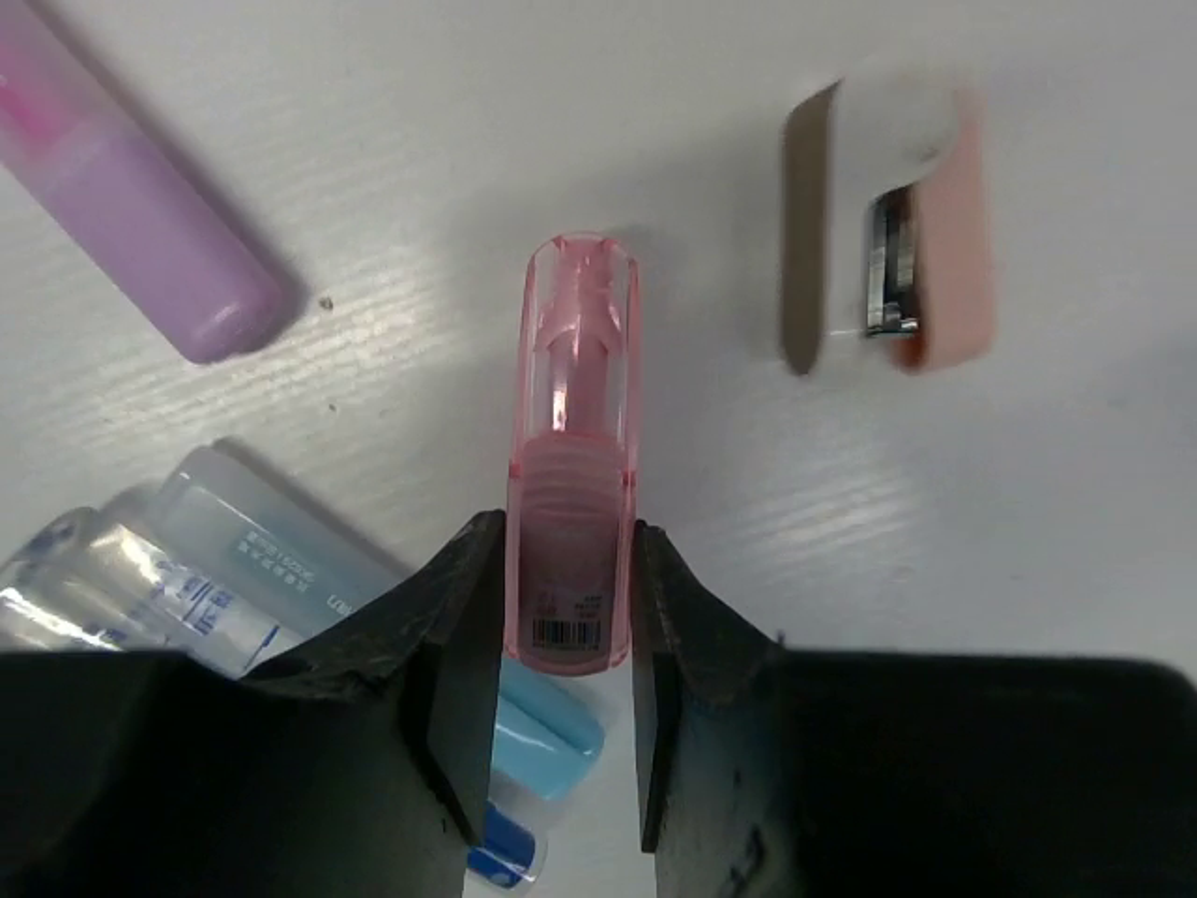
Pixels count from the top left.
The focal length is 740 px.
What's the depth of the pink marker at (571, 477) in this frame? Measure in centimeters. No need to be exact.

about 14 cm

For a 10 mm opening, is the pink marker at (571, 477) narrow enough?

no

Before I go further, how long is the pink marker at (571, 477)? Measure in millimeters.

about 83 mm

